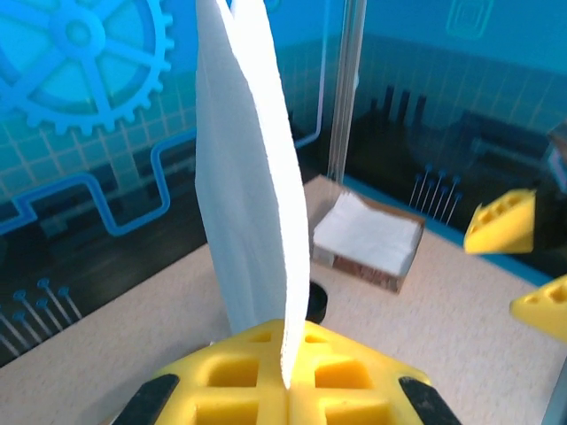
Less than 0.36 meters from the camera: is that where point x=73, y=64 is?
a. Yes
b. No
b. No
Give me the depth of point x=54, y=60.
a. 0.209 meters
b. 0.468 meters
c. 0.313 meters
d. 0.140 meters
b. 0.468 meters
nearer the camera? the pale cogwheel graphic near x=78, y=34 or point x=330, y=51
a. the pale cogwheel graphic near x=78, y=34
b. point x=330, y=51
a. the pale cogwheel graphic near x=78, y=34
Measure how far the pale cogwheel graphic near x=78, y=34 and point x=355, y=224 are from each other.
a. 0.333 meters
b. 0.655 meters
b. 0.655 meters
Give the depth of point x=390, y=285 relative to the camera.
a. 0.418 meters
b. 0.723 meters
b. 0.723 meters
Q: distance between point x=330, y=51 and point x=186, y=311?
a. 1.128 meters
b. 0.421 meters
c. 0.257 meters
d. 0.689 meters
d. 0.689 meters
From where this photo was taken, how far away is point x=186, y=311?
a. 0.402 meters
b. 0.696 meters
b. 0.696 meters
